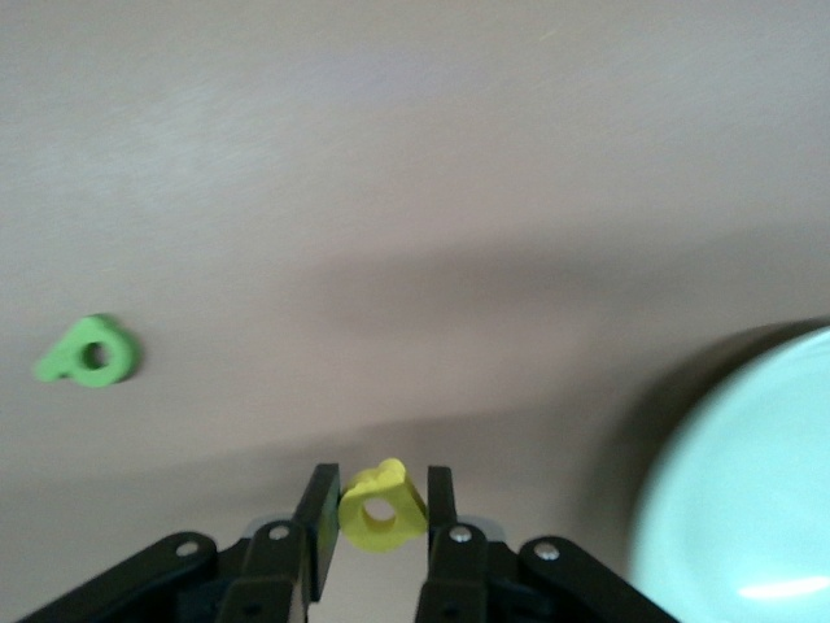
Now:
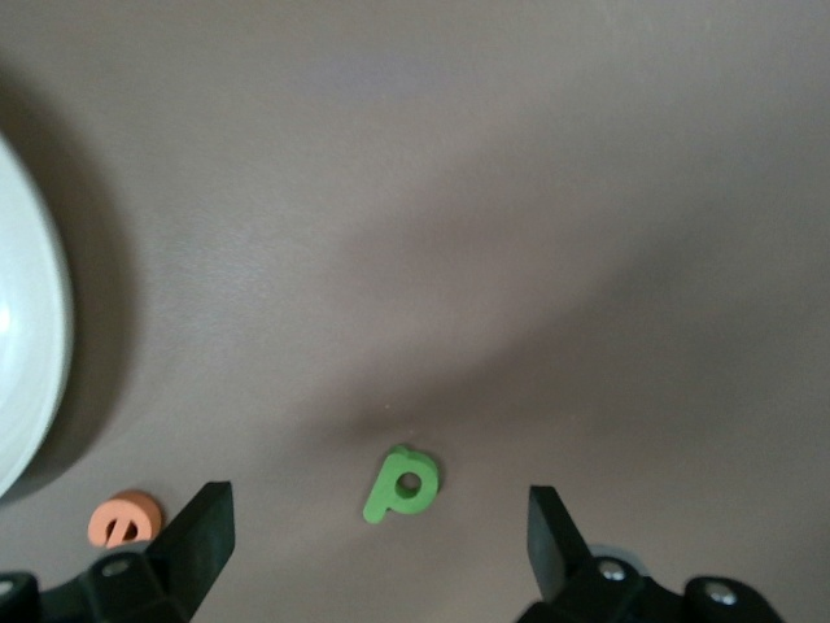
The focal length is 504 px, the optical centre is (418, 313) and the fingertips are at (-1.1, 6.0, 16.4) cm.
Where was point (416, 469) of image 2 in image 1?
[108, 343]
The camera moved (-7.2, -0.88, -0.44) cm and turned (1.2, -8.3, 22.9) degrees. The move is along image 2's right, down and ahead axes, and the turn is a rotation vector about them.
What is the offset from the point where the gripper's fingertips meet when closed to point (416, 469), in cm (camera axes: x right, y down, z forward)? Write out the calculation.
Same point in image 1: (108, 343)
Lens distortion: small
Corrected for the turn = (108, 343) rotated by (-1.2, 8.3, -22.9) degrees = (233, 448)
Shift in x = 233 - 416 = -183 px
Pixels from centre = 233 - 418 = -185 px
Depth = (focal length * move right - pixels from centre * move ahead) / shift = (504 * (-7.2) - (-185) * (-0.44)) / (-183) = (-3628.8 - 81.4) / (-183) = -3710.2 / (-183) = 20.3 cm
Right of the camera = (x - centre x) * depth / focal length = (416 - 418) * 20.3 / 504 = -0.1 cm
Down from the camera = (y - centre y) * depth / focal length = (469 - 313) * 20.3 / 504 = 6.3 cm
Offset = (right, down, depth) - fingertips = (-0.1, 6.3, 20.3) - (-1.1, 6.0, 16.4) = (1.0, 0.3, 3.9) cm
Between the fingers? no
